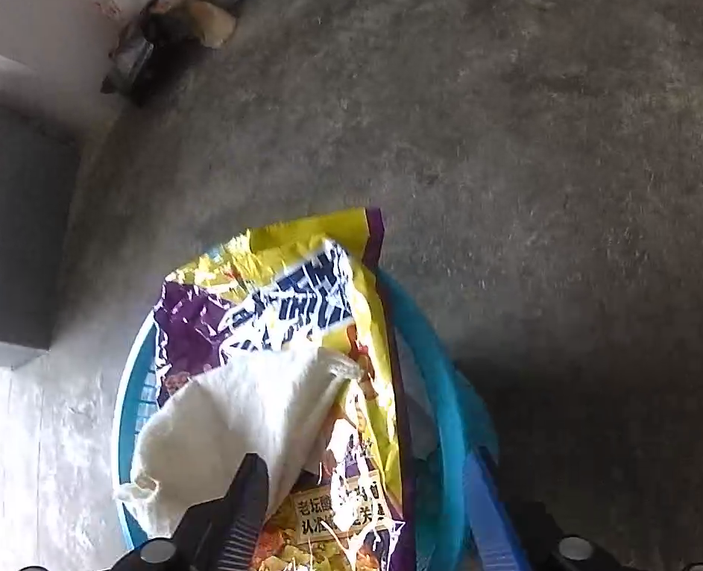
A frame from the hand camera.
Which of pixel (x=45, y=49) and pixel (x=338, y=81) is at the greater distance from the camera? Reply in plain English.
I'd go with pixel (x=45, y=49).
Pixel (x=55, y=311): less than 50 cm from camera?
no
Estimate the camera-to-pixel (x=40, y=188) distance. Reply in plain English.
The camera is 95.2 cm from pixel (x=40, y=188).
